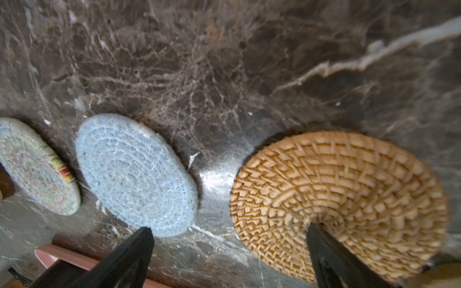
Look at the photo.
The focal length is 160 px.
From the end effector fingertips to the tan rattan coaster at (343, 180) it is 0.066 metres.
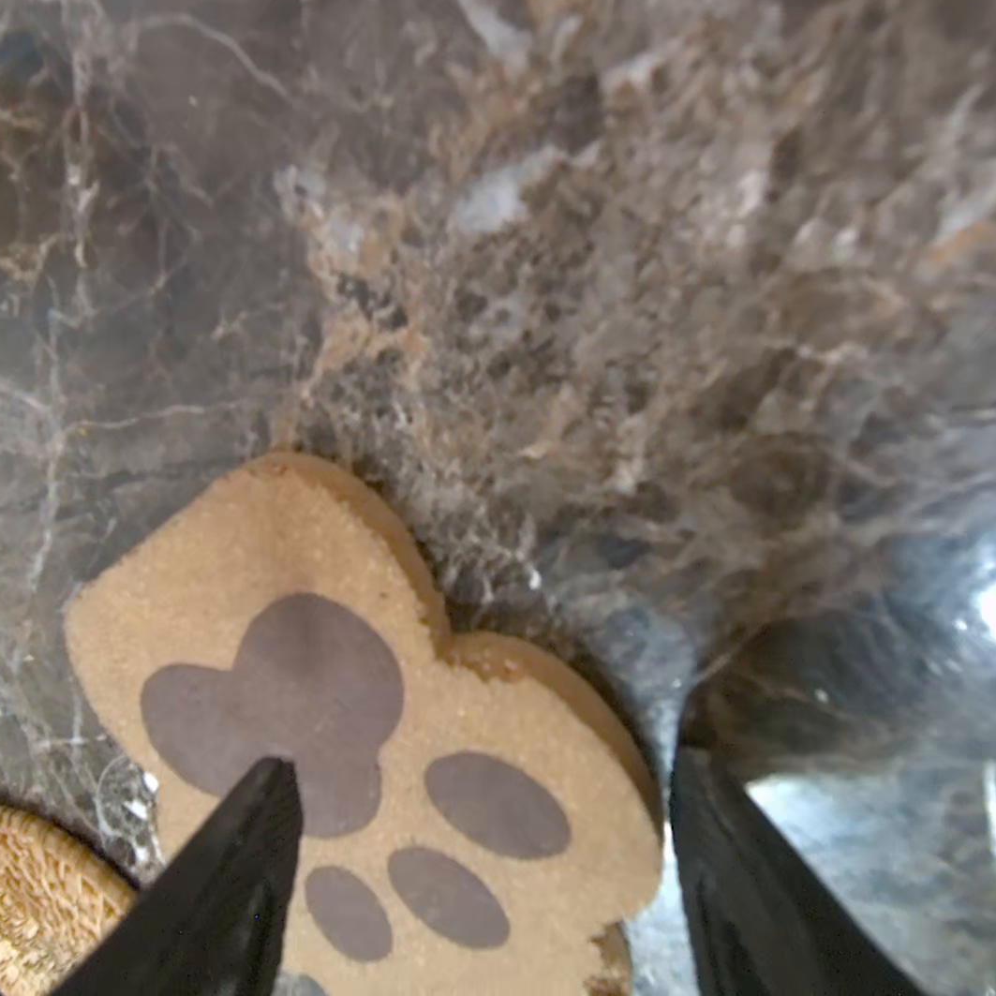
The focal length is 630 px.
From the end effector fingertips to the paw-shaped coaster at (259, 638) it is 0.046 metres.
